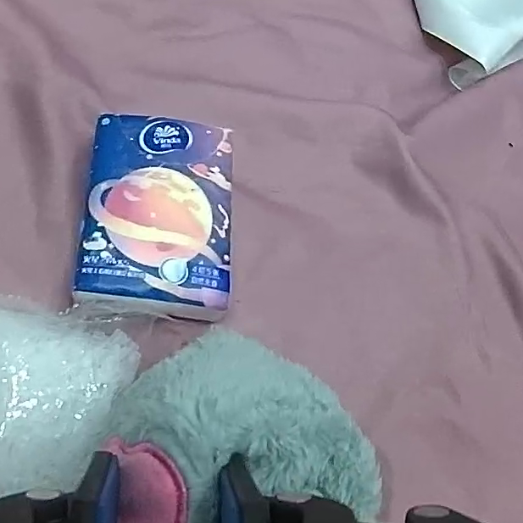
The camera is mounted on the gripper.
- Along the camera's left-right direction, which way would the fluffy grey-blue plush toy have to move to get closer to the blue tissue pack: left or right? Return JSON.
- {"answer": "left"}
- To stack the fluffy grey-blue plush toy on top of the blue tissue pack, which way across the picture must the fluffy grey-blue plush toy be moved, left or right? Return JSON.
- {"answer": "left"}
